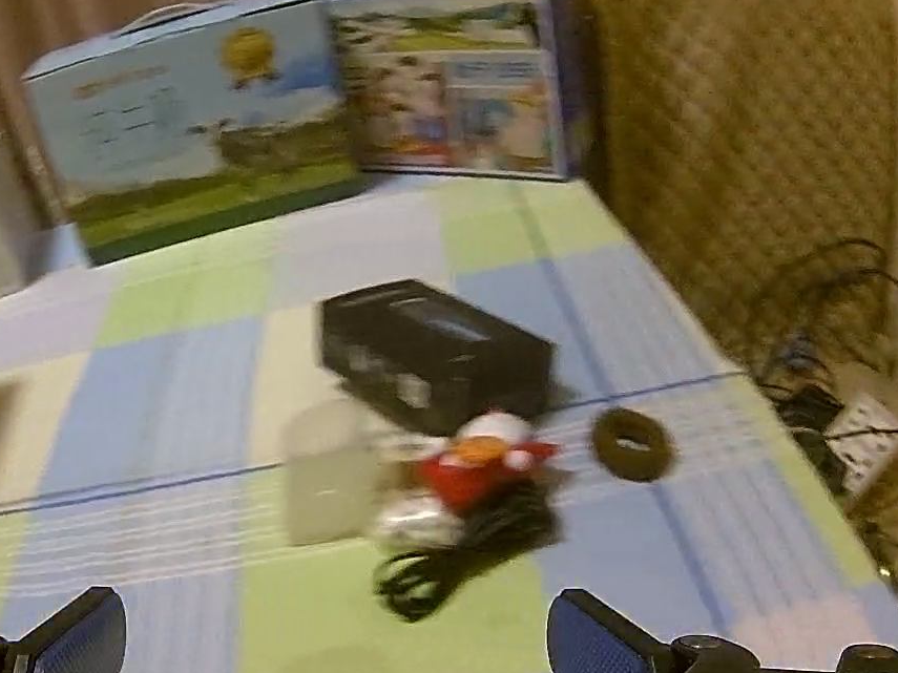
The estimate for the length of the black box is 14.8 centimetres.
The estimated width of the red-white toy is 3.5 centimetres.
